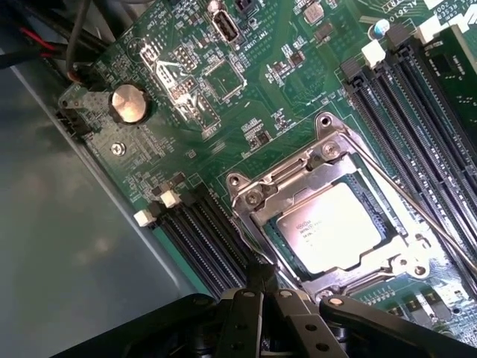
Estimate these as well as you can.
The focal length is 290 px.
With the gripper opened to 0.8 inches, will the cpu fit between the fingers? No
Give me the range from the camera to the green motherboard. Around 5.8 inches
Guess how far the cpu is from the lens. Around 6.0 inches
Next, the distance between the cpu at (335, 228) and the green motherboard at (247, 83). Around 3.4 inches
